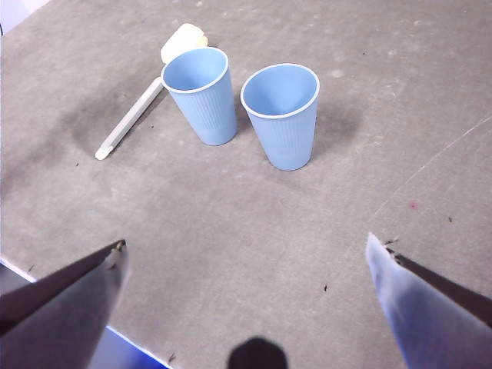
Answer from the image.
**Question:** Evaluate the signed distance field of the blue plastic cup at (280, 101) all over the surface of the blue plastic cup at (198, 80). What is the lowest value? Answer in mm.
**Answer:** 30 millimeters

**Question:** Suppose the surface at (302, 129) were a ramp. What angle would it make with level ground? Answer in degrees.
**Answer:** 83°

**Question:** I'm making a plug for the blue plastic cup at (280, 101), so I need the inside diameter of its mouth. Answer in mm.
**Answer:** 75 millimeters

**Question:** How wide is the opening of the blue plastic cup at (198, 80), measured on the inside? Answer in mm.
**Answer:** 71 millimeters

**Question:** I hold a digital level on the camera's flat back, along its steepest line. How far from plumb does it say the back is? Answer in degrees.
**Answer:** 54°

